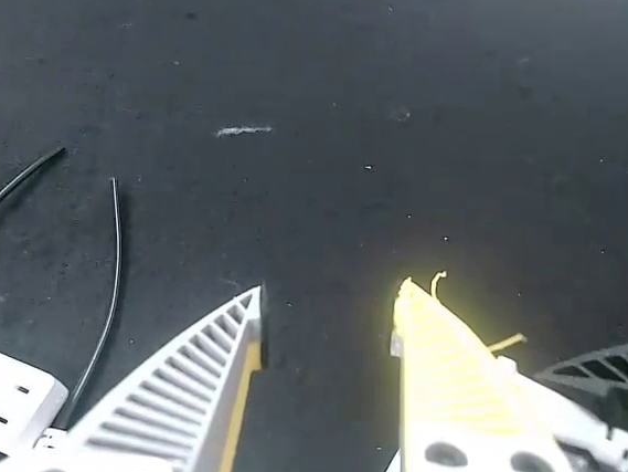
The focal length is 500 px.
- The spot at pixel x=440, y=324 and the spot at pixel x=12, y=297: how much farther off is the second one? Reply in plain English.
- By about 132 mm.
- Tell me the distance from the viewpoint to the spot at pixel x=471, y=205. Reply in plain English.
- Somewhere near 286 mm.
- What's the camera's distance to the spot at pixel x=437, y=38? Reply in plain English.
- Roughly 377 mm from the viewpoint.
- The spot at pixel x=311, y=236 is it farther from camera than the spot at pixel x=480, y=137? Write 1 for yes and 0 for no.
- 0
- What distance is the spot at pixel x=574, y=446 from the camera at? Reply in plain English.
- Somewhere near 108 mm.
- The spot at pixel x=12, y=297 and the spot at pixel x=574, y=446: distance? Reply in plain English.
- roughly 234 mm
- Now find how far the spot at pixel x=440, y=324 is from the spot at pixel x=311, y=236. Reply in plain English.
- roughly 166 mm
